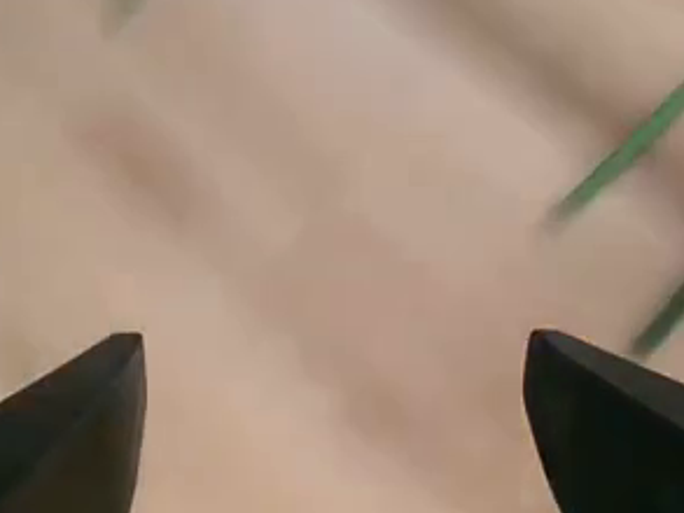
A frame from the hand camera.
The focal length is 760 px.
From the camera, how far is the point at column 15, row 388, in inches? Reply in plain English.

Measured from the camera, the point at column 15, row 388 is 11.2 inches away.

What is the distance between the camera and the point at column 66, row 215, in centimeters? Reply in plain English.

In this image, the depth of the point at column 66, row 215 is roughly 27.3 centimeters.

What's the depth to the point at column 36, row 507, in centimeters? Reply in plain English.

Seen from the camera, the point at column 36, row 507 lies at a depth of 6.8 centimeters.

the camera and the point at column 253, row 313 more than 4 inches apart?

Yes.

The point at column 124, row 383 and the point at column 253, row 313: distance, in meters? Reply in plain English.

The point at column 124, row 383 and the point at column 253, row 313 are 0.154 meters apart.

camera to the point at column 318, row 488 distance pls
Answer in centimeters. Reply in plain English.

The estimated depth of the point at column 318, row 488 from the camera is 24.1 centimeters.

